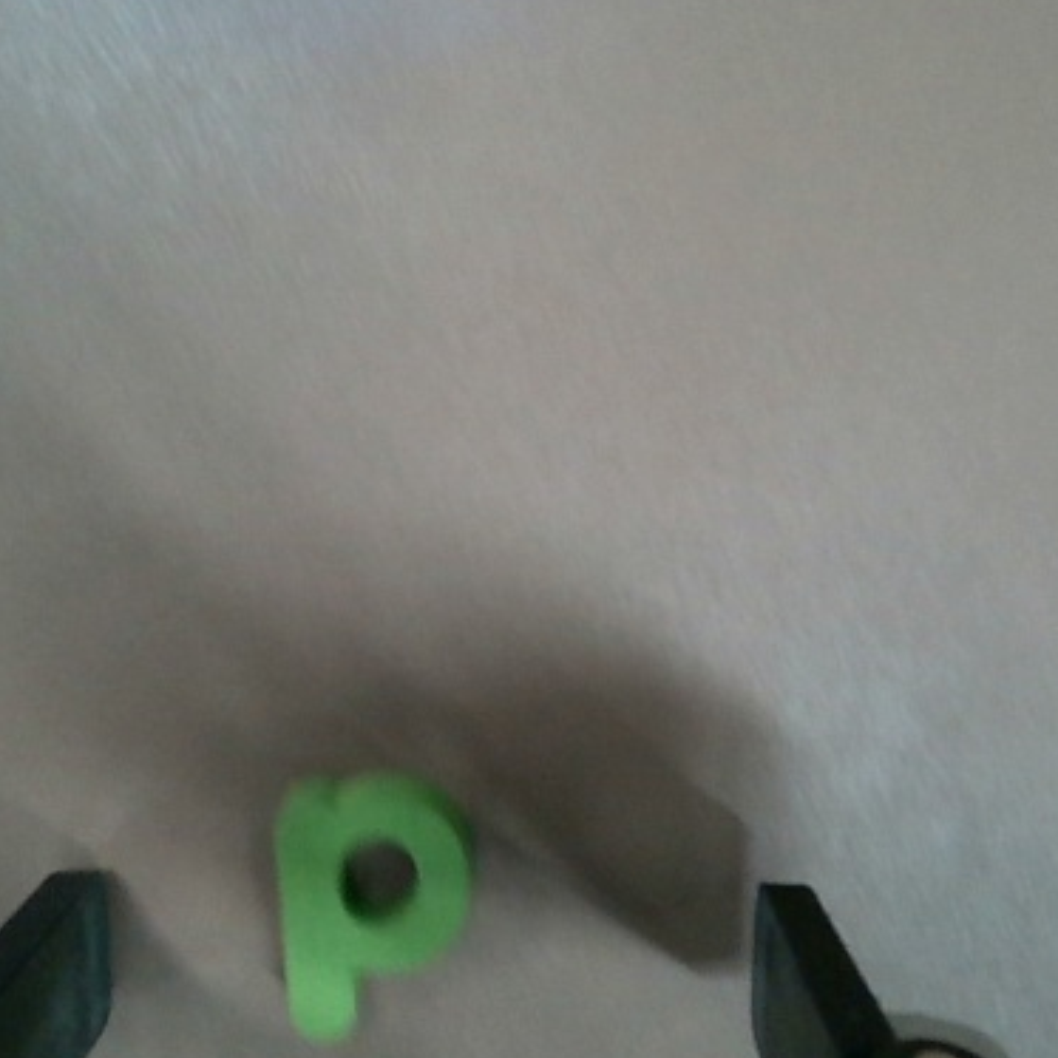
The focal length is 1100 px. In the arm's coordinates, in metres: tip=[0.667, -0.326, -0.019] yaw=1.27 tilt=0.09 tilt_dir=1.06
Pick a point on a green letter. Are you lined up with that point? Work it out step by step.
Green letter: at (375, 892)
Where the gripper would land: (433, 935)
Offset right in the image ≈ -0.007 m
Offset up in the image ≈ 0.012 m
Image right, in the arm's axes = (cos(yaw), sin(yaw)) = (cos(1.27), sin(1.27)) = (0.296, 0.955)
Image up, in the arm's axes = (-sin(yaw), cos(yaw)) = (-0.955, 0.296)
Move = offset right * image right + offset up * image up = -0.007 * (0.296, 0.955) + 0.012 * (-0.955, 0.296) = (-0.014, -0.003) m
Target = tip + move = (0.667, -0.326) + (-0.014, -0.003) = (0.653, -0.329) m
Distance to move = sqrt((-0.014)^2 + (-0.003)^2) = 0.014 m
Lined up (within 0.02 m)? 0.014 < 0.02, so yes
